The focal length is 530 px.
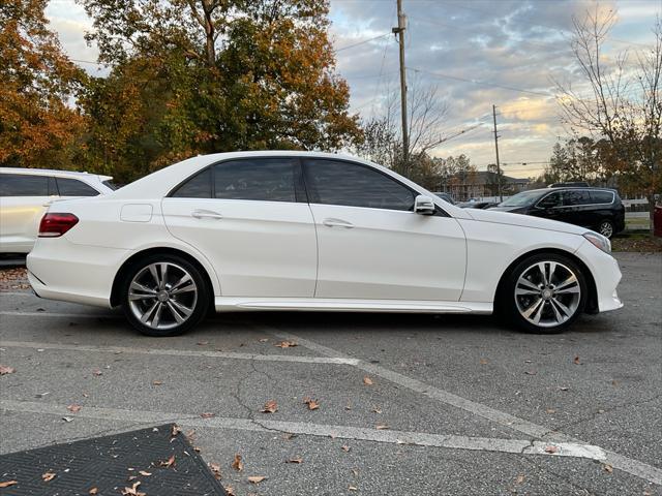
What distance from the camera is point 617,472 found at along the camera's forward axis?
2.53 meters

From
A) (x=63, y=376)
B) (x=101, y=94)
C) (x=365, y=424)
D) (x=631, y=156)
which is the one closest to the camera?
(x=365, y=424)

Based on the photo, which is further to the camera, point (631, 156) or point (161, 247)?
point (631, 156)

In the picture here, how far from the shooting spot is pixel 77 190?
30.3 ft

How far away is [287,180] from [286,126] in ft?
56.3

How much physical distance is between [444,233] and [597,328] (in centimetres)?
189

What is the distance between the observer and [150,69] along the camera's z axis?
21094mm

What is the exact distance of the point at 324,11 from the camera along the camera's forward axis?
21672 mm

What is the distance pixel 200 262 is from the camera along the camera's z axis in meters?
4.65

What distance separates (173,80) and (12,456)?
1947 cm

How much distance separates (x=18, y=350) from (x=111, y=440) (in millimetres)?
2141

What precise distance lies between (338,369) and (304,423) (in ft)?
3.08

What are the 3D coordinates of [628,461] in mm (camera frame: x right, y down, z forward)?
(1481, 1064, 2631)

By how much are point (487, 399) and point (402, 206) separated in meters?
2.01

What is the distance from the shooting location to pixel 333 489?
2379mm

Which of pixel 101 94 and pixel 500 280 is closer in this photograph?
pixel 500 280

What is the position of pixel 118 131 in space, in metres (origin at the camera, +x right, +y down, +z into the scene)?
(-8.45, -4.63, 21.00)

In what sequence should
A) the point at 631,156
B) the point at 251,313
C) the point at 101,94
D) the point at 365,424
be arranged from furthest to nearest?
the point at 101,94 > the point at 631,156 > the point at 251,313 > the point at 365,424

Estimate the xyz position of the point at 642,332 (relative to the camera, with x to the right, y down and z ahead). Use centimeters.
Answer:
(298, 81, 505)

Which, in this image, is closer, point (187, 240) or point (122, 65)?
point (187, 240)

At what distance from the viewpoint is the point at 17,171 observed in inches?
355

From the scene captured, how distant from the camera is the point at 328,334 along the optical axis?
4.91 m

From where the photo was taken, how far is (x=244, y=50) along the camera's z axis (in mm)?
20000
